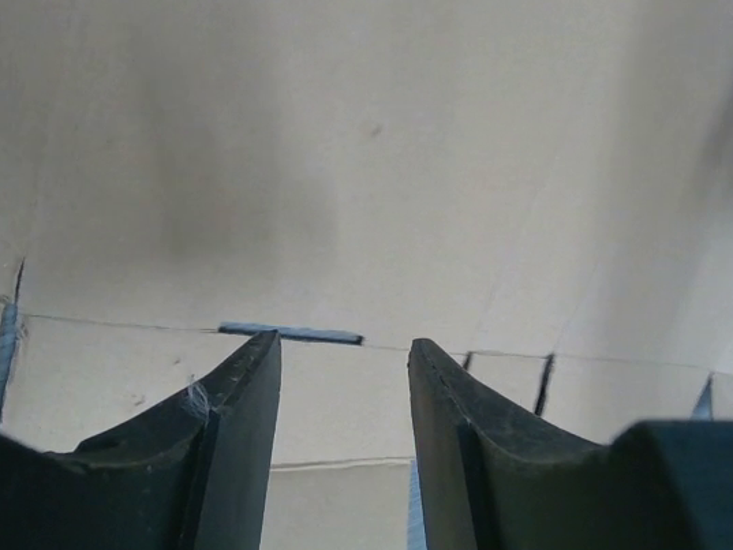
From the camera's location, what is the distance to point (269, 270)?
185 mm

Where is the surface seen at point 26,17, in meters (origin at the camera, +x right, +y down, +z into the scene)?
(-0.082, -0.062, 0.124)

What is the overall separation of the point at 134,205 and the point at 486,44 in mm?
130

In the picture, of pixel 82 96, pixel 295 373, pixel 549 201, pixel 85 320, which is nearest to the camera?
pixel 82 96

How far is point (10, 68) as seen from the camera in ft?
0.42

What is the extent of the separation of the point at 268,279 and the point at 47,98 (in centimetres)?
8.5

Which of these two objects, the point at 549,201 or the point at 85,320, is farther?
the point at 549,201

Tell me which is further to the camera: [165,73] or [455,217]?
[455,217]

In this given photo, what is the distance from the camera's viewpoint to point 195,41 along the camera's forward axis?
0.14m

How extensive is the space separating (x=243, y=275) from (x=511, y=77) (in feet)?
0.40

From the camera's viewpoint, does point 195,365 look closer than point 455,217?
Yes

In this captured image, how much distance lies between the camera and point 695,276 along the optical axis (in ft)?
1.06

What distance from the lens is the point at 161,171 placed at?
6.07 inches

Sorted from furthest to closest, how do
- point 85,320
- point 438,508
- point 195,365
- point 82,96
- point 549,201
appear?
point 549,201
point 195,365
point 85,320
point 82,96
point 438,508

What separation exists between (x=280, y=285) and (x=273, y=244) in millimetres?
16

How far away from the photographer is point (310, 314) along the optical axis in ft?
0.66

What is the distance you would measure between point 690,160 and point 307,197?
0.677 feet

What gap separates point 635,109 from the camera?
238 millimetres

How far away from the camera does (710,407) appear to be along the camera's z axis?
1.377ft

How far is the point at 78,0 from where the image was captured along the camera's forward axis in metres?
0.13

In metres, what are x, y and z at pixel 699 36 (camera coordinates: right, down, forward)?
(0.145, -0.104, 0.237)

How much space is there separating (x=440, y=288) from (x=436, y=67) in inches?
3.49

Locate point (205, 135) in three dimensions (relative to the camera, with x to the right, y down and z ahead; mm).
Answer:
(-47, -41, 156)
